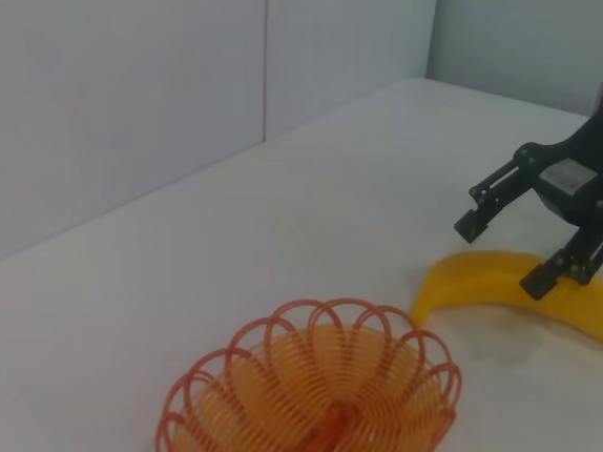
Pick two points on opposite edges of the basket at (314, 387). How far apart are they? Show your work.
True span ≈ 14.6 cm
Opposite edges: (185, 375), (460, 375)
Apparent span = 460 − 185 = 275 px
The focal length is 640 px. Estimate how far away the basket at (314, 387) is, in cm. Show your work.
Depth = focal length × true span / apparent span = 640 × 14.6 / 275 = 34.0 cm
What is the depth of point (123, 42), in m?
0.537
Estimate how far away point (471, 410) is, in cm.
38.9
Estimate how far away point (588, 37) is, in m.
0.824
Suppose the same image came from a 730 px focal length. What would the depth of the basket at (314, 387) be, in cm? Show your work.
Depth = focal length × true span / apparent span = 730 × 14.6 / 275 = 38.8 cm
